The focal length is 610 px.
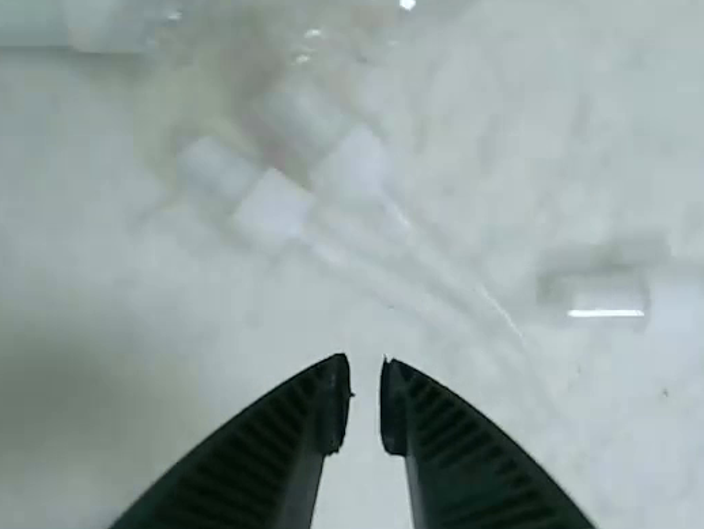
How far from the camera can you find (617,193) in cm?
19.6

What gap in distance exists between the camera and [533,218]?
19.8cm

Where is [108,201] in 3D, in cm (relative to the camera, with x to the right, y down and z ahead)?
(-7.6, -1.9, 19.6)

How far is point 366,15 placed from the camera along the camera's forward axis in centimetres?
18.5

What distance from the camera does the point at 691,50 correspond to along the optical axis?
187 millimetres

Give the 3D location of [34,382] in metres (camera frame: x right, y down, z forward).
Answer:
(-0.105, 0.039, 0.208)

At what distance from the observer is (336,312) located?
8.03 inches

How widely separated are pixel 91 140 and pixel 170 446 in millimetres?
104

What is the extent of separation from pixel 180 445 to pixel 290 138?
0.368ft

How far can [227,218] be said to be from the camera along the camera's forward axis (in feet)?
0.647

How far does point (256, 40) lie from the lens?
186 mm

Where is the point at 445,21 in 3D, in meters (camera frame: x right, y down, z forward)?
(0.028, -0.072, 0.185)

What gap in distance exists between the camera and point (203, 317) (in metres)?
0.204

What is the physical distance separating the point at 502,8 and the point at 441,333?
0.103 metres

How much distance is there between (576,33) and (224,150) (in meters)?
0.112

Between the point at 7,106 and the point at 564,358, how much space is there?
19.3cm

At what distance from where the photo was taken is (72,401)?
21.0 centimetres

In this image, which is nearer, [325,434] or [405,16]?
[325,434]

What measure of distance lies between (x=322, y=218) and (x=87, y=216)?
73 millimetres

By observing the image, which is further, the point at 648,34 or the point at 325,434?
the point at 648,34
